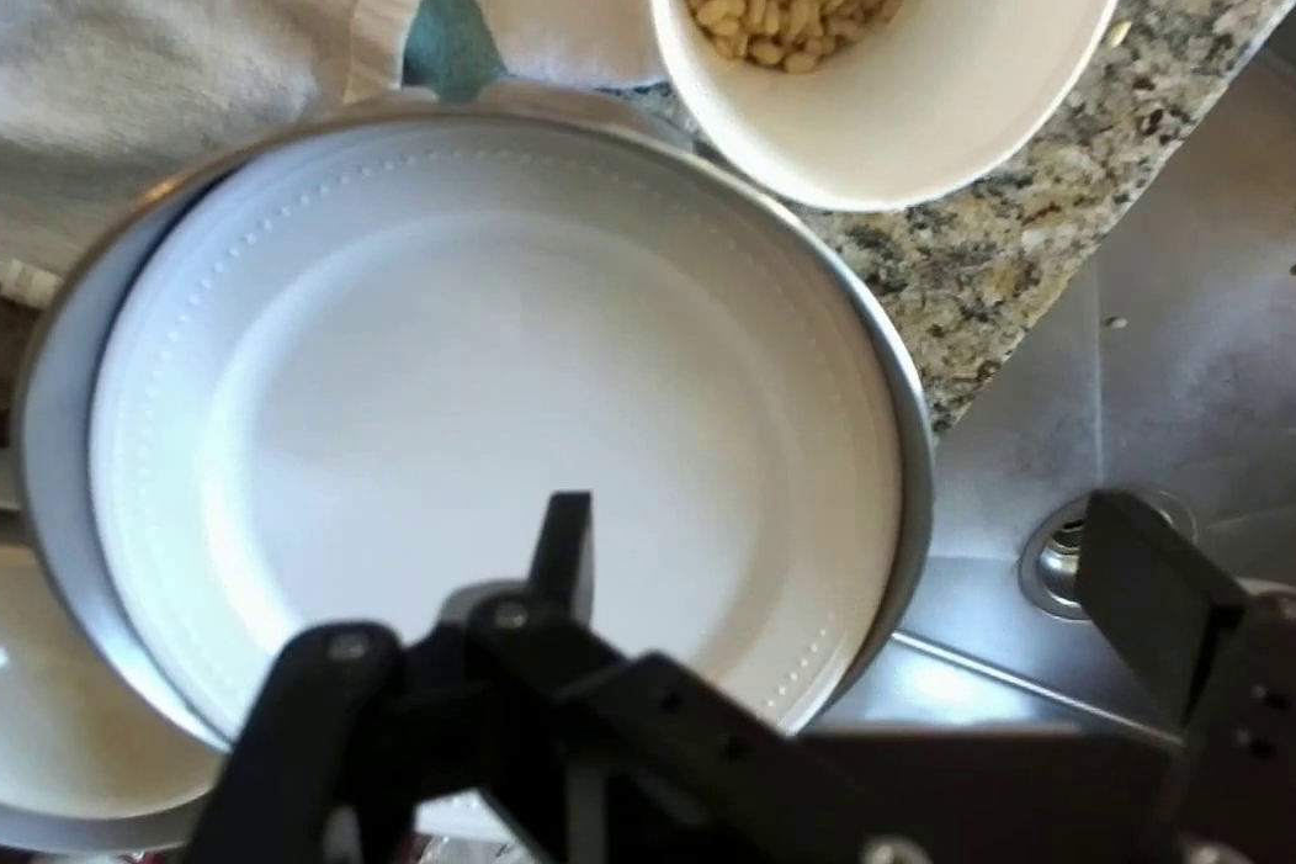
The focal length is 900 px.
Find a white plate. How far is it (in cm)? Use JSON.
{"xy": [486, 383], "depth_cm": 20.3}
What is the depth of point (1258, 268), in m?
0.489
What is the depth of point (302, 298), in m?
0.189
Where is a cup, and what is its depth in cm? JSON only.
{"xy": [917, 114], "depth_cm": 20.4}
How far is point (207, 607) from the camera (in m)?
0.207
